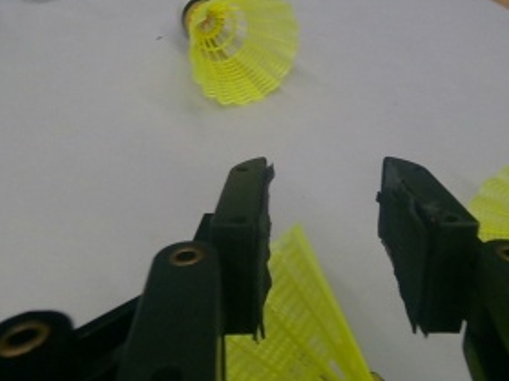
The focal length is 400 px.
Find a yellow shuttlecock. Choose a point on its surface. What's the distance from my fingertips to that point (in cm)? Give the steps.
Where the fingertips would meet: pixel (322, 194), depth ~ 11.2 cm
Yellow shuttlecock: pixel (241, 22), depth ~ 23.8 cm
Forward = object depth - fingertip depth = 23.8 - 11.2 = 12.6 cm
Right of the fingertips ~ -3.8 cm
Down from the fingertips ~ -9.4 cm
Straight-line distance = sqrt(forward**2 + right**2 + down**2) = sqrt(12.6**2 + (-3.8)**2 + (-9.4)**2) = 16.2 cm
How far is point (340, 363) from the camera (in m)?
0.155
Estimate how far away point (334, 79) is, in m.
0.258
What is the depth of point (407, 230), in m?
0.085
